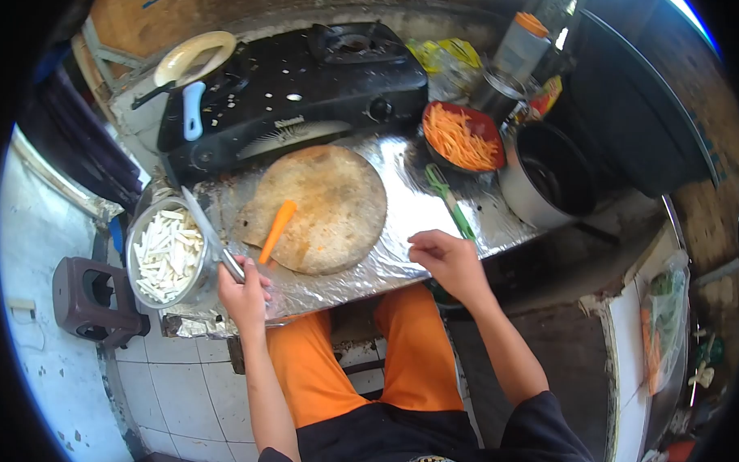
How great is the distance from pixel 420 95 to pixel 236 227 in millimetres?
445

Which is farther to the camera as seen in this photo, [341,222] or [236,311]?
[341,222]

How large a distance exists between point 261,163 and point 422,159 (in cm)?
33.7

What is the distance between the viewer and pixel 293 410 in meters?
0.343

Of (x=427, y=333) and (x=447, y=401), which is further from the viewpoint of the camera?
(x=427, y=333)

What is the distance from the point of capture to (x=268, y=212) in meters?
0.409

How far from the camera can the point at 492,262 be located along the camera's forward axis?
1.103 m

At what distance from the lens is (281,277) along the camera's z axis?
0.392 m

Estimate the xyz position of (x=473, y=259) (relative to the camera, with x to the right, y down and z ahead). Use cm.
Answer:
(13.7, 3.7, 30.7)

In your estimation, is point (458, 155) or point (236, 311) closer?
point (236, 311)

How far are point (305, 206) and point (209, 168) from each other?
0.216 meters

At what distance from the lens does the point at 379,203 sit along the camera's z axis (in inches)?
16.76

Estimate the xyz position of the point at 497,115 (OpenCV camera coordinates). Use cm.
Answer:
(33.6, -30.9, 54.6)

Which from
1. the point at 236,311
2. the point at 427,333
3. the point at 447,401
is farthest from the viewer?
the point at 427,333

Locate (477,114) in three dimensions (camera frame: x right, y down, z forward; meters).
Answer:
(0.240, -0.264, 0.477)

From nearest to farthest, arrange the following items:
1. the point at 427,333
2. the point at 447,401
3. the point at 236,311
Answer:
the point at 236,311 → the point at 447,401 → the point at 427,333

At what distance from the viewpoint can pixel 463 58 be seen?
2.072 ft

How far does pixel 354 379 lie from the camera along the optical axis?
34.69 inches

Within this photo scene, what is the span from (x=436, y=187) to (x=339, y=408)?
46.1 centimetres

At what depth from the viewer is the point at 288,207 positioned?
40.0cm

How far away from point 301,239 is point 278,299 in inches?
4.23

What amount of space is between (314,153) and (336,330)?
2.274 ft

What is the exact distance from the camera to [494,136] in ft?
1.527
